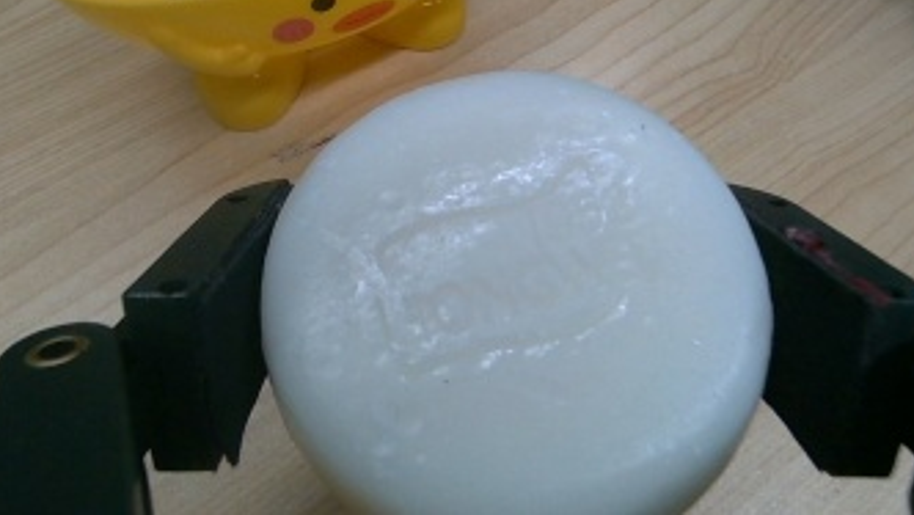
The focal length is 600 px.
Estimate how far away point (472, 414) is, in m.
0.06
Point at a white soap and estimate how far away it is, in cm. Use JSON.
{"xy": [516, 301], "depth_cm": 6.7}
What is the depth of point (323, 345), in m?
0.07
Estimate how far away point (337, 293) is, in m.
0.07
